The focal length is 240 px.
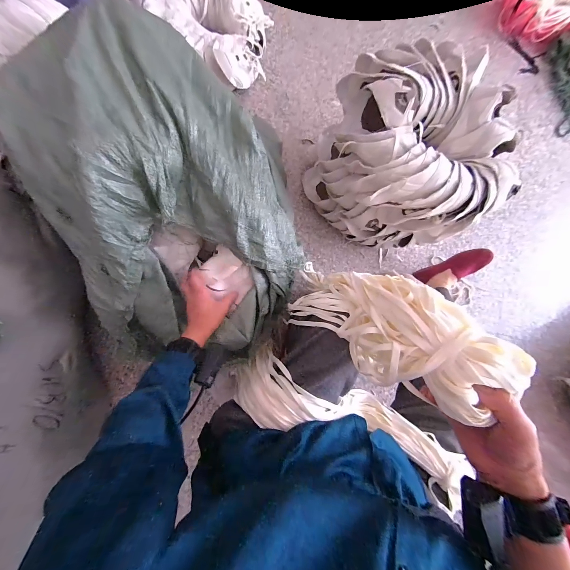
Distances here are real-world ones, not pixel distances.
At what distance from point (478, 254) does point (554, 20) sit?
110.7 cm

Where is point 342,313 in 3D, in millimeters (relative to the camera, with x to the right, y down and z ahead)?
(91, 46, 377)

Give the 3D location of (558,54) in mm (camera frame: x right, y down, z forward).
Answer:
(1197, -1011, 1047)

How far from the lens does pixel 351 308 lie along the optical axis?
1.222ft

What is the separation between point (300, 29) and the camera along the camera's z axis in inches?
39.02

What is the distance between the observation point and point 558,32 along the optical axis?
102.5 centimetres

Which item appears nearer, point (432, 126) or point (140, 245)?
point (140, 245)

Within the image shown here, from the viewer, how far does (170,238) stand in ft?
1.781

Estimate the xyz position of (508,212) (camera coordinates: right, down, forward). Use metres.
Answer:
(0.919, -0.299, 0.985)

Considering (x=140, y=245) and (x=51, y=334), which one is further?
(x=51, y=334)

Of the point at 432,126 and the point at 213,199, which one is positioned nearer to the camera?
the point at 213,199

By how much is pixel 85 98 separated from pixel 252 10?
79.2 cm

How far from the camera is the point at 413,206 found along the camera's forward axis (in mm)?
563

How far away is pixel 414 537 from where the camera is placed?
22.1cm

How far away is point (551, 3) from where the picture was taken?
36.32 inches

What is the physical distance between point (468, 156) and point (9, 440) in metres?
1.195

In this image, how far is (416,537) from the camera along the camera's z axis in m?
0.221

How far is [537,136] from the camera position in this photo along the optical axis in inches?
40.27

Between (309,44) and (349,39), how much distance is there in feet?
0.526

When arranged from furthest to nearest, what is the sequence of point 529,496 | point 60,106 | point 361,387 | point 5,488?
1. point 361,387
2. point 5,488
3. point 60,106
4. point 529,496

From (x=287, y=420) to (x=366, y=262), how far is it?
64.5 cm

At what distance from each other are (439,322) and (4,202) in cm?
87.4

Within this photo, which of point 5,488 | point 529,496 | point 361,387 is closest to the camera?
point 529,496
